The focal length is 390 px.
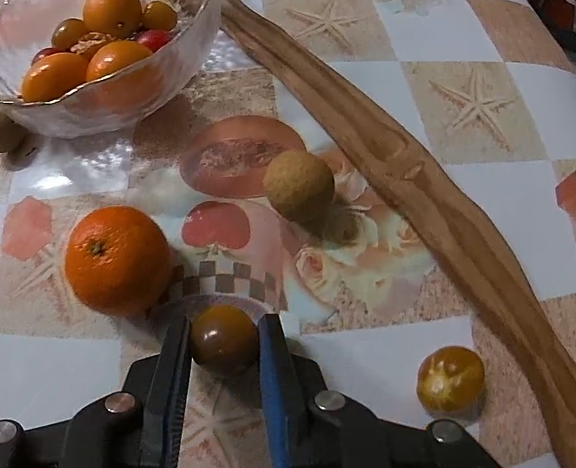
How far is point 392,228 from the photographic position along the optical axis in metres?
0.149

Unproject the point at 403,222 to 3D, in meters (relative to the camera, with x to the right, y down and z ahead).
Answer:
(0.046, -0.004, 0.150)

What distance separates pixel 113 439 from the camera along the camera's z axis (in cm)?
6.1

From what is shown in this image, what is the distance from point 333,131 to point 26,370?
0.526 feet

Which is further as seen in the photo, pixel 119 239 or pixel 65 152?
pixel 65 152

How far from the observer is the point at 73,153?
0.162m

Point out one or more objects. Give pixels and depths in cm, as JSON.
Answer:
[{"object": "loose orange mandarin", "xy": [116, 259], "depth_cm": 11.2}, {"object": "small dark brownish tomato", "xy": [222, 340], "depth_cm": 10.7}, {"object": "long wooden tray", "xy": [421, 190], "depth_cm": 14.3}]

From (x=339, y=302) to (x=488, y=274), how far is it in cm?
5.7

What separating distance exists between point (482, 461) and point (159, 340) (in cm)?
11.3

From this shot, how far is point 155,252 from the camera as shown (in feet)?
0.392

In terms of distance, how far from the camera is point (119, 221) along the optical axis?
4.64 inches

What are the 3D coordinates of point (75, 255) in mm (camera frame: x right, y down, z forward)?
(-68, 7, 113)

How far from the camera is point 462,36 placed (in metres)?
0.188

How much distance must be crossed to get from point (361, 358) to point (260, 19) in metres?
0.168

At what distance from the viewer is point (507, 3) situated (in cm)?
20.2

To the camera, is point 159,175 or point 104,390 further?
point 159,175

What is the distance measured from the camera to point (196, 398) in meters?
0.126

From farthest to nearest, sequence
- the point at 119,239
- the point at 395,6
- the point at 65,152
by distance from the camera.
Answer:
the point at 395,6, the point at 65,152, the point at 119,239
